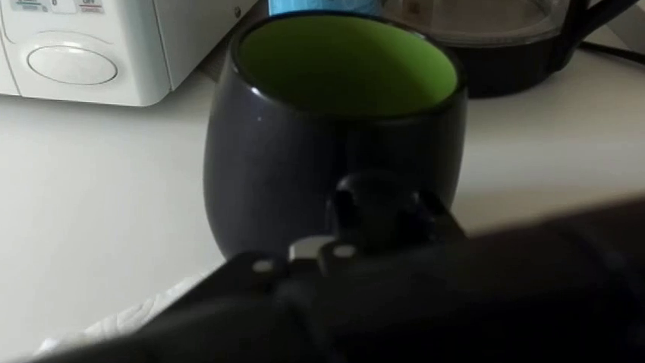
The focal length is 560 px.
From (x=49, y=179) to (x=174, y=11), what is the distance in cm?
13.6

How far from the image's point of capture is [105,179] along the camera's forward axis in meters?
0.328

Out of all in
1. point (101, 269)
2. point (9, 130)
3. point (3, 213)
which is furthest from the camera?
point (9, 130)

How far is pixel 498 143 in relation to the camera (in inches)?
14.22

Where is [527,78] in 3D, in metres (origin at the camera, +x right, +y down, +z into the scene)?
(0.142, -0.072, 0.401)

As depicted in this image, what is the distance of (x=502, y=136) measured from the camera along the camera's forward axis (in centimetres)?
36.7

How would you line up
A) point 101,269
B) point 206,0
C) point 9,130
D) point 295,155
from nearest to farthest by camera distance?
point 295,155
point 101,269
point 9,130
point 206,0

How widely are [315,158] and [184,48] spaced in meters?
0.245

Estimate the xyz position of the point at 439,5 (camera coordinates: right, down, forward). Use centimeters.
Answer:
(8.7, -13.2, 42.1)

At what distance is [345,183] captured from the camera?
0.164 metres

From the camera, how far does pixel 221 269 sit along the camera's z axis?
0.119 metres

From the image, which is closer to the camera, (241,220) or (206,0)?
(241,220)

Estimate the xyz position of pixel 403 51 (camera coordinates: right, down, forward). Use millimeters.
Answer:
(32, -51, 221)

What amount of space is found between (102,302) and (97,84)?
0.158 metres

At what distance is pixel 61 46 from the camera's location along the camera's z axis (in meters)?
0.337

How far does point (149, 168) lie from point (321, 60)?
15.6 centimetres

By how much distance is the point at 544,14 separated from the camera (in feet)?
1.316

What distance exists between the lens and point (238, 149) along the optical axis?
0.186 m

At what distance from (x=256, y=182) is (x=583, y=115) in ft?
0.934

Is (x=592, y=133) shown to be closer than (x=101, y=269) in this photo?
No

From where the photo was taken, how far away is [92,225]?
298mm

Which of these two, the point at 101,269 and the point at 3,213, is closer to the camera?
the point at 101,269

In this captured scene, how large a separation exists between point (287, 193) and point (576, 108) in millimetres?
286
